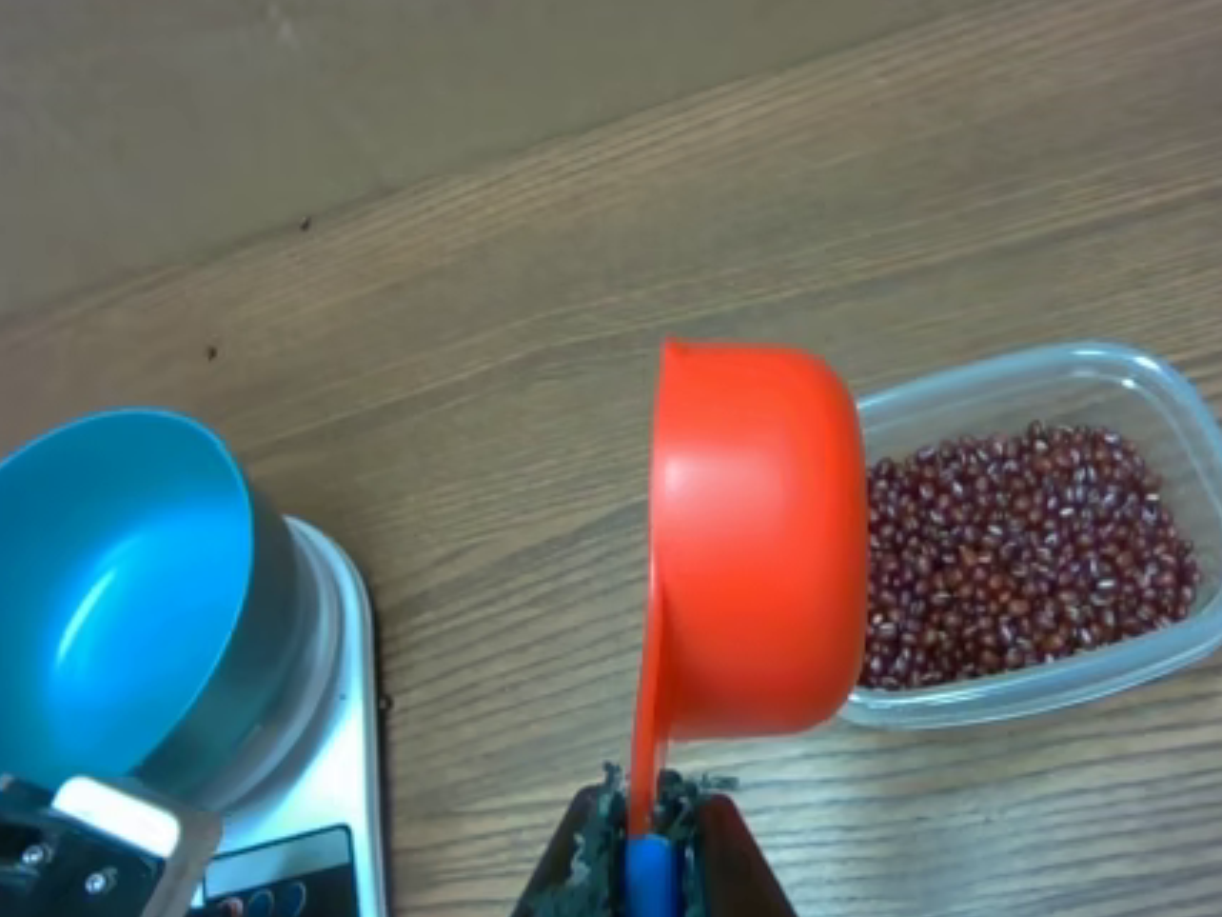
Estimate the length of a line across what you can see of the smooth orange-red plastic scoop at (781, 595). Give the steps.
True size ≈ 2.3 cm
Endpoints: (649, 587), (865, 601)
Size in pixels = √((865 - 649)² + (601 - 587)²) = 216 px
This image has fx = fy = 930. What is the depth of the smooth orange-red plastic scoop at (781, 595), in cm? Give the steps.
Distance = focal length · true size / size in pixels = 930 · 2.3 / 216 = 9.9 cm
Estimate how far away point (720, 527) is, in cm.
9.2
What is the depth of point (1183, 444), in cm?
31.3
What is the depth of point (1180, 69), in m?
0.462
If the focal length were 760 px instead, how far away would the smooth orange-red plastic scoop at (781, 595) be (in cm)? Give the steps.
Distance = focal length · true size / size in pixels = 760 · 2.3 / 216 = 8.1 cm
